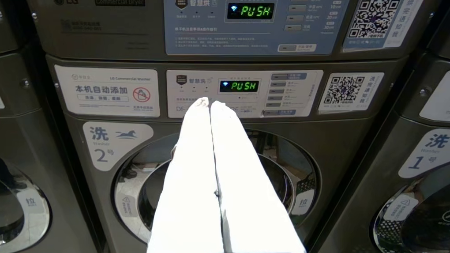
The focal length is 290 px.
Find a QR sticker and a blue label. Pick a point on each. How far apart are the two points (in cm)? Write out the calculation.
QR sticker: at (375, 13), depth ≈ 45.5 cm
Blue label: at (223, 21), depth ≈ 45.2 cm
Offset in the image plane ≈ 24.1 cm
Depth offset = 45.5 - 45.2 = 0.3 cm
Total distance = √(offset in the image plane² + depth offset²) = √(24.1² + 0.3²) = 24.1 cm
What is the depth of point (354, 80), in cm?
53.4
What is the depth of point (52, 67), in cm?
53.0
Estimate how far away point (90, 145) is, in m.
0.640
